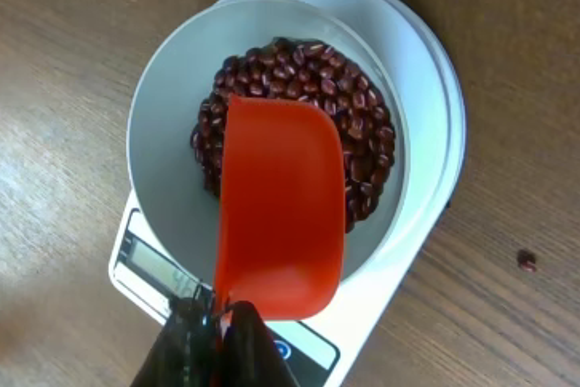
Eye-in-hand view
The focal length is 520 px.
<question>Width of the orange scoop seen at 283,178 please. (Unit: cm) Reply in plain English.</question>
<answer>The orange scoop seen at 283,178 is approximately 2.6cm in width.</answer>
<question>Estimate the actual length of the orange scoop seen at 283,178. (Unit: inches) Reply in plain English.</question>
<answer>Tip to tip, the orange scoop seen at 283,178 measures about 1.8in.</answer>
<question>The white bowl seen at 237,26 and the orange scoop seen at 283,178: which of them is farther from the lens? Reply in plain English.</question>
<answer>Checking the white bowl seen at 237,26 against the orange scoop seen at 283,178, the farther from the camera turns out to be the white bowl.</answer>
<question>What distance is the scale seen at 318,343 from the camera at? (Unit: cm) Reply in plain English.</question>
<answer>From where the picture was taken, the scale seen at 318,343 is about 26.1cm away.</answer>
